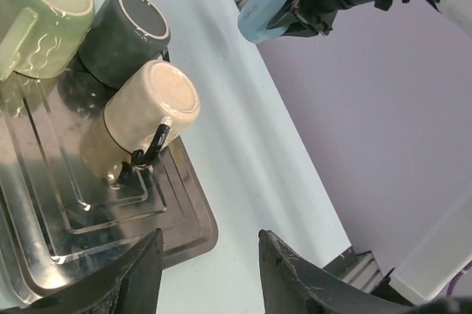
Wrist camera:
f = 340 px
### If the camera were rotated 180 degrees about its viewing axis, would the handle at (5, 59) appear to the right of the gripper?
Yes

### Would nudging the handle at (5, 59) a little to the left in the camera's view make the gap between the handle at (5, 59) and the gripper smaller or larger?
Larger

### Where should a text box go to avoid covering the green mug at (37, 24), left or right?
Right

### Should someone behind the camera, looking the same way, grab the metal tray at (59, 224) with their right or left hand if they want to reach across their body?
Right

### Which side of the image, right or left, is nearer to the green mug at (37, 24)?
Left

